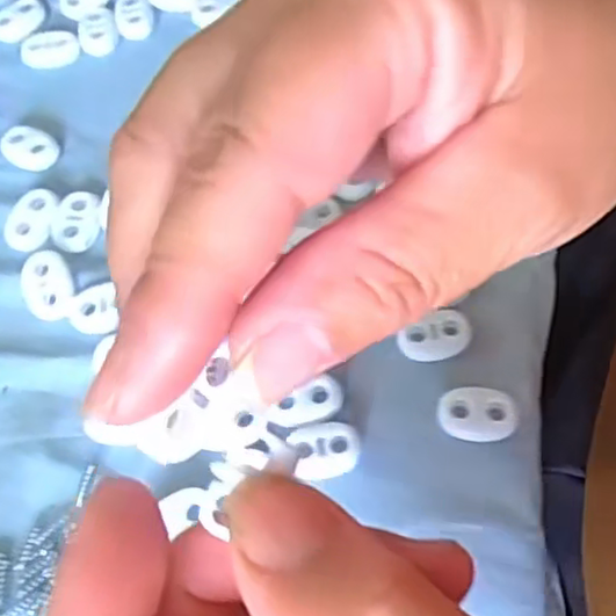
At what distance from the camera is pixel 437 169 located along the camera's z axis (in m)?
0.12

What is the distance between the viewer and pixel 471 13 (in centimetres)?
11.1

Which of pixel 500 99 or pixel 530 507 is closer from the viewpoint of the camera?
pixel 500 99

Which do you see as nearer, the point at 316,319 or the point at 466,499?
the point at 316,319

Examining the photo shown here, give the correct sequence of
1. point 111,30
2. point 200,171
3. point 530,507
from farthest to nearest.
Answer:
point 111,30 → point 530,507 → point 200,171

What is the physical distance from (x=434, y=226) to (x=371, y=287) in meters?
0.01

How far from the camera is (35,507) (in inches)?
8.63

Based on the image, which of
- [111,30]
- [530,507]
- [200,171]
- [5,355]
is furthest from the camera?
[111,30]

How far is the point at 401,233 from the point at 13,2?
262 millimetres

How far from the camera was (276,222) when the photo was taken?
106 millimetres

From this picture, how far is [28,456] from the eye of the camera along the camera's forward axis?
8.91 inches

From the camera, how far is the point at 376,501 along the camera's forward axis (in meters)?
0.21

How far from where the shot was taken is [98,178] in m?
0.27

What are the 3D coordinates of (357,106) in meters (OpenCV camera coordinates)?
(0.007, -0.029, 0.107)

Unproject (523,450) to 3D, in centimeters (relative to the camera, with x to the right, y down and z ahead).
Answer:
(6.1, 4.0, 21.2)

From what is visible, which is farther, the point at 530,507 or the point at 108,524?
the point at 530,507

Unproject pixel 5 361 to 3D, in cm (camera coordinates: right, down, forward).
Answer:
(-9.5, 1.7, 24.2)

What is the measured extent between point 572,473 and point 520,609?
0.283 ft

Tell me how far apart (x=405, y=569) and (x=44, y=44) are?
0.865 ft

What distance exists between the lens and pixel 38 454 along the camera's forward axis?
0.23m

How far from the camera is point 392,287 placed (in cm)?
11.8

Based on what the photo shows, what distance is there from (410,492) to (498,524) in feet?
0.08
